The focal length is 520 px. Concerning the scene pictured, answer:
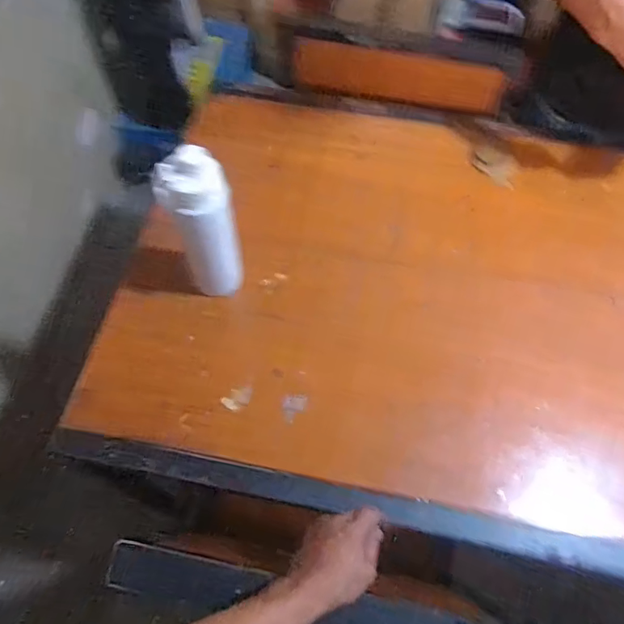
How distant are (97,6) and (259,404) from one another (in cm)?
161.2

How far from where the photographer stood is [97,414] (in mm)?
794

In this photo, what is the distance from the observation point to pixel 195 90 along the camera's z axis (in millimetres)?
1940

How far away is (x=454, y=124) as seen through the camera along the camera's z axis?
42.37 inches

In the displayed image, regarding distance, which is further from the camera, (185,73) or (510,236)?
(185,73)

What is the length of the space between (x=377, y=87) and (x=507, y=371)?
27.90 inches

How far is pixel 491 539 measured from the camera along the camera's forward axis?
698 millimetres

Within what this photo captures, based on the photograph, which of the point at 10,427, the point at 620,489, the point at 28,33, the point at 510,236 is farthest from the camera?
the point at 10,427

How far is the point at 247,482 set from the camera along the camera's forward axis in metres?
0.754

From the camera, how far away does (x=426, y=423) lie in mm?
779

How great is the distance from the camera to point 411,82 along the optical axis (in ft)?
3.741

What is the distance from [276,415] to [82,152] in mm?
1503

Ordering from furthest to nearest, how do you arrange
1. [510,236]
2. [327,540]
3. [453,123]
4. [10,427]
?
[10,427]
[453,123]
[510,236]
[327,540]

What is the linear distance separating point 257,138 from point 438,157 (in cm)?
35.8

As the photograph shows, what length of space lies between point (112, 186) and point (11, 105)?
641 mm

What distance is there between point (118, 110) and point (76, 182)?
0.335 meters

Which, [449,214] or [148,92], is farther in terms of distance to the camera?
[148,92]

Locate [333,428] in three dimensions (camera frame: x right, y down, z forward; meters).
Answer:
(0.033, 0.182, 0.807)

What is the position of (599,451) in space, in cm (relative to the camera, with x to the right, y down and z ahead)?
(40.7, 19.8, 73.6)

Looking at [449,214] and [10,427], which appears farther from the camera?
[10,427]

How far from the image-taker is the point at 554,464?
0.725 meters

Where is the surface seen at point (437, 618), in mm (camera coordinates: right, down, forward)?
(147, 359, 607)

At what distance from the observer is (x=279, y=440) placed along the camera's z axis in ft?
2.633
